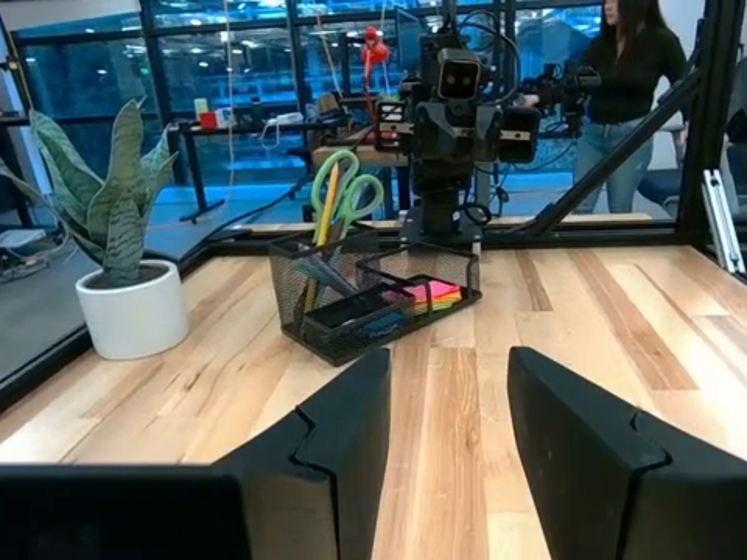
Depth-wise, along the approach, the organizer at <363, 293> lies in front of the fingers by 15.8 inches.
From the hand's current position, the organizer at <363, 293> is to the left.
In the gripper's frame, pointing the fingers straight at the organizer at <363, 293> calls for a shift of 2.3 inches to the left and 5.3 inches down.
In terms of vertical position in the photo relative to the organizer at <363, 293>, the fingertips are further down.
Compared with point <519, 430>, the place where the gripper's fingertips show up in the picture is higher.
